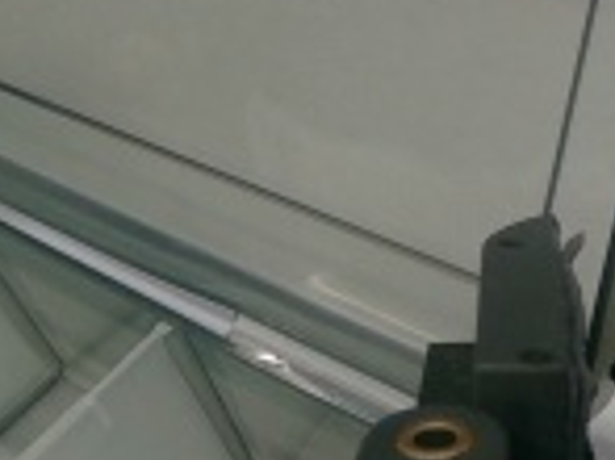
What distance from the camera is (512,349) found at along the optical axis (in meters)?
0.07

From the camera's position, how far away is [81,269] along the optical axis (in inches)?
5.51

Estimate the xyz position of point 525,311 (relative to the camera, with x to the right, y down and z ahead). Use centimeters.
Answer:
(1.9, 0.7, 8.0)

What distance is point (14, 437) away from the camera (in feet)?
0.56

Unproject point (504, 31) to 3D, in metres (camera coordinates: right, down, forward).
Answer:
(0.021, -0.022, 0.097)

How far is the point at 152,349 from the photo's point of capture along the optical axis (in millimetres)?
120

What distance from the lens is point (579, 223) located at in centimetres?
9.6

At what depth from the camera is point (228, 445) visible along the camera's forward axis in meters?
0.14

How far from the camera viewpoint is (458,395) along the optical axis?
3.06 inches

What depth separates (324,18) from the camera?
11.9cm

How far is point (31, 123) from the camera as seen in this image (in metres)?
0.18

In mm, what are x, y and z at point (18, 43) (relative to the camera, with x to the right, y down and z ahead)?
(-50, -33, 180)
